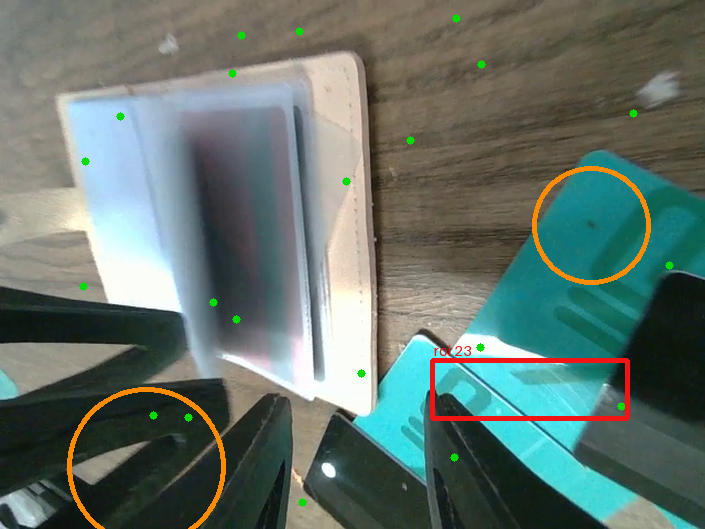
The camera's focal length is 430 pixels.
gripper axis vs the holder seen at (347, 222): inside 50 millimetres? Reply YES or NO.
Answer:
YES
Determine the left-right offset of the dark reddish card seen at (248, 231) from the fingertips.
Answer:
Left 35 millimetres
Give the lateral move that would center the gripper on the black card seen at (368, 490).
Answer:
Right 5 millimetres
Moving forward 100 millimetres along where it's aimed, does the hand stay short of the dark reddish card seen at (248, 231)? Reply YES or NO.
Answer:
NO
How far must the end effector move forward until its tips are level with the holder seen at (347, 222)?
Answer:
43 millimetres
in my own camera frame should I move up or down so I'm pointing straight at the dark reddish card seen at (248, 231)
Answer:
Up
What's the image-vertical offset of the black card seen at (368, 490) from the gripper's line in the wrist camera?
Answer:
Down 70 millimetres
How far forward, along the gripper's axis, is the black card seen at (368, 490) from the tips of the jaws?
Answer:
35 millimetres
